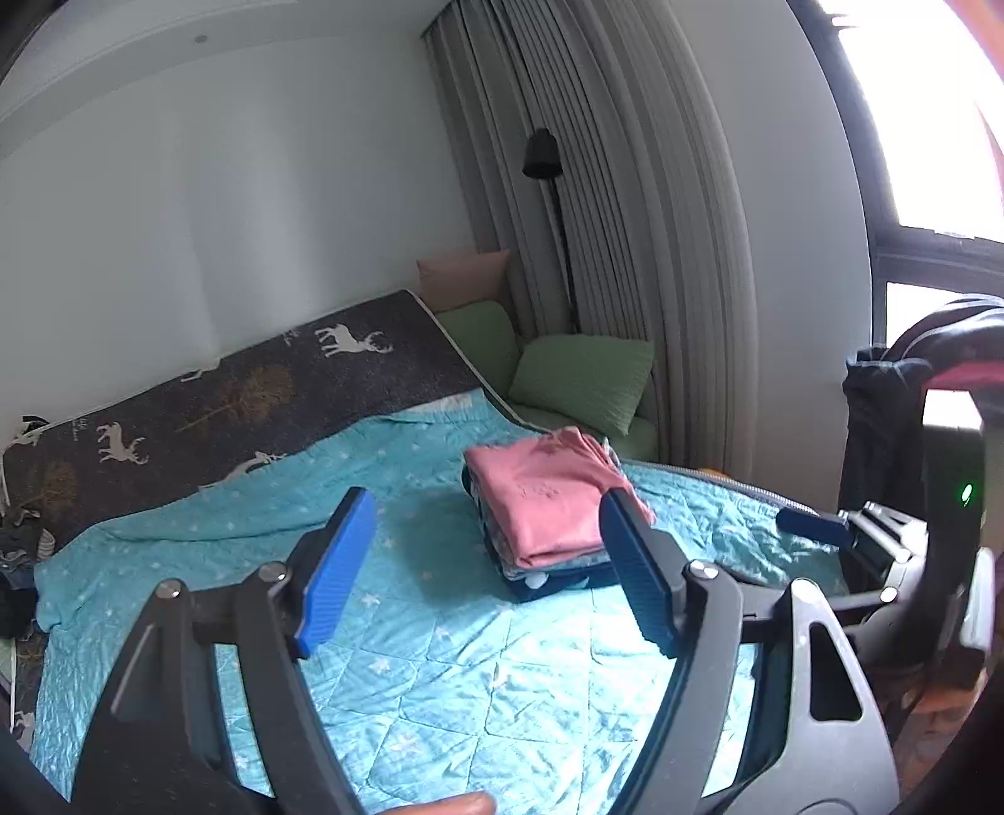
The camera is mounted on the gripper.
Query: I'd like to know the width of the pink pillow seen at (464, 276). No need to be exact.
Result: 20 centimetres
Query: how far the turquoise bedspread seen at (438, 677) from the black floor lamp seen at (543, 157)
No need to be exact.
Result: 119 centimetres
